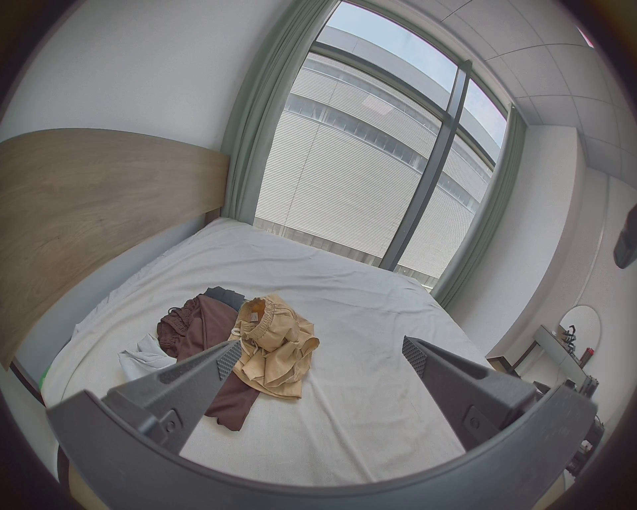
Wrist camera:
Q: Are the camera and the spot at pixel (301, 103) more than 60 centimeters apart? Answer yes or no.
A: Yes
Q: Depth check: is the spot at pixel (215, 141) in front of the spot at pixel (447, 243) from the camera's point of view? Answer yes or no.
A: Yes
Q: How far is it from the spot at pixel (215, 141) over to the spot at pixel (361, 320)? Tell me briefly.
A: About 140.5 centimeters.
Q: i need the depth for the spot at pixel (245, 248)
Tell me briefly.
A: Estimated at 94.7 centimeters.
